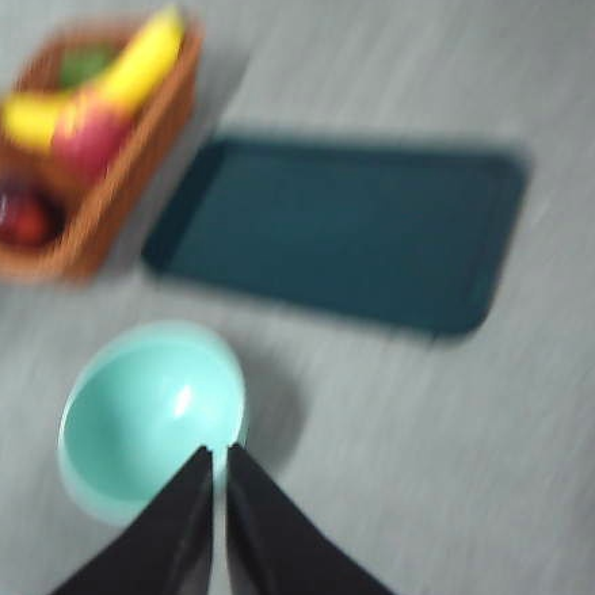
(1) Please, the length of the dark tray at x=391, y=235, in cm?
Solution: 26.2 centimetres, roughly.
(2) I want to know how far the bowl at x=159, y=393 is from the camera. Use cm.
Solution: It's 42.4 centimetres away.
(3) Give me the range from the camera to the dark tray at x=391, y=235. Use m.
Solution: I'd say 0.429 metres.
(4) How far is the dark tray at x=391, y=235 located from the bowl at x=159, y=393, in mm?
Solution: Roughly 197 millimetres.
